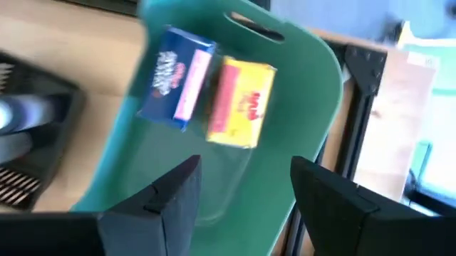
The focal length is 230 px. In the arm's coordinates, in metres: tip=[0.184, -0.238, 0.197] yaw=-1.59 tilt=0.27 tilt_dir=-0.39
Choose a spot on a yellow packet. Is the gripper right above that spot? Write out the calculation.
Yellow packet: pixel (242, 103)
Where the gripper would land: (230, 138)
Offset right in the image ≈ 0.009 m
Offset up in the image ≈ 0.028 m
Image right, in the arm's axes = (cos(yaw), sin(yaw)) = (cos(-1.59), sin(-1.59)) = (-0.019, -1.000)
Image up, in the arm's axes = (-sin(yaw), cos(yaw)) = (1.000, -0.019)
Move = offset right × image right + offset up × image up = 0.009 × (-0.019, -1.000) + 0.028 × (1.000, -0.019) = (0.028, -0.010) m
Target = tip + move = (0.184, -0.238) + (0.028, -0.010) = (0.212, -0.248) m
Length of the move = √(0.028² + (-0.010)²) = 0.030 m
Lined up (within 0.02 m)? 0.030 ≥ 0.02, so no
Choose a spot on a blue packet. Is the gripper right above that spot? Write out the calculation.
Blue packet: pixel (174, 78)
Where the gripper would land: (230, 138)
Offset right in the image ≈ -0.043 m
Offset up in the image ≈ 0.047 m
Image right, in the arm's axes = (cos(yaw), sin(yaw)) = (cos(-1.59), sin(-1.59)) = (-0.019, -1.000)
Image up, in the arm's axes = (-sin(yaw), cos(yaw)) = (1.000, -0.019)
Move = offset right × image right + offset up × image up = -0.043 × (-0.019, -1.000) + 0.047 × (1.000, -0.019) = (0.048, 0.042) m
Target = tip + move = (0.184, -0.238) + (0.048, 0.042) = (0.232, -0.196) m
Length of the move = √(0.048² + 0.042²) = 0.064 m
Lined up (within 0.02 m)? 0.064 ≥ 0.02, so no
